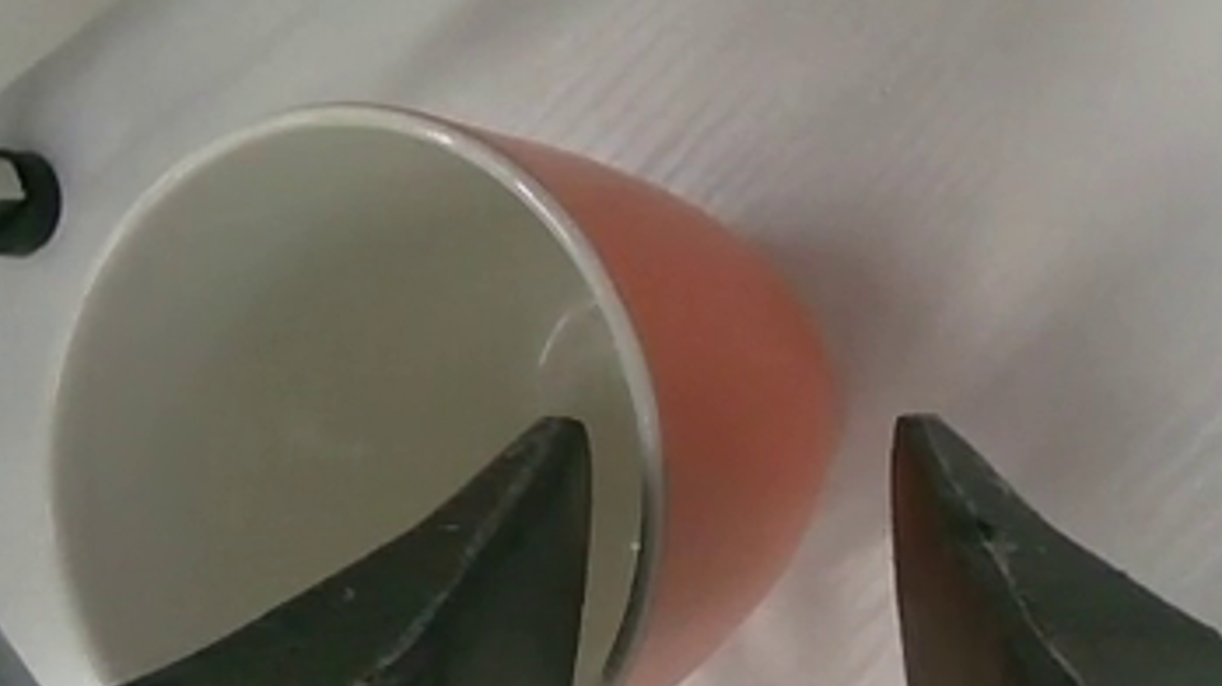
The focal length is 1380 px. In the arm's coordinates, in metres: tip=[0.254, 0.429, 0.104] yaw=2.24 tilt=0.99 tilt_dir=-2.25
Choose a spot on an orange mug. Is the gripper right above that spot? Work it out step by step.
Orange mug: pixel (355, 299)
Going straight down, the gripper lands at: (735, 446)
Error right in the picture ≈ -0.066 m
Error up in the picture ≈ 0.018 m
Picture right, in the arm's axes = (cos(yaw), sin(yaw)) = (cos(2.24), sin(2.24)) = (-0.620, 0.784)
Picture up, in the arm's axes = (-sin(yaw), cos(yaw)) = (-0.784, -0.620)
Move = error right * picture right + error up * picture up = -0.066 * (-0.620, 0.784) + 0.018 * (-0.784, -0.620) = (0.027, -0.063) m
New position = tip + move = (0.254, 0.429) + (0.027, -0.063) = (0.281, 0.366) m
Length of the move = sqrt(0.027^2 + (-0.063)^2) = 0.069 m
Lined up (within 0.02 m)? 0.069 >= 0.02, so no
